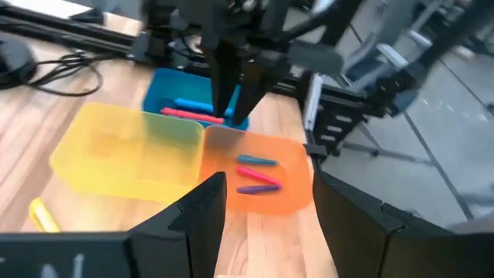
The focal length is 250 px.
1. What distance along the pointing axis separates the jaws from the pink marker at (244,171)? A rough figure will do. Tell me briefly.
32 cm from the fingertips.
2. In the wrist cam view, is the yellow marker at (40,215) up or down from where the gripper points, and by how much? A rough figure will do. Tell me briefly.
About 14 cm down.
3. How far left/right must the TCP travel to sit in line with the yellow marker at (40,215)? A rough figure will do. Tell me briefly.
Around 28 cm to the left.
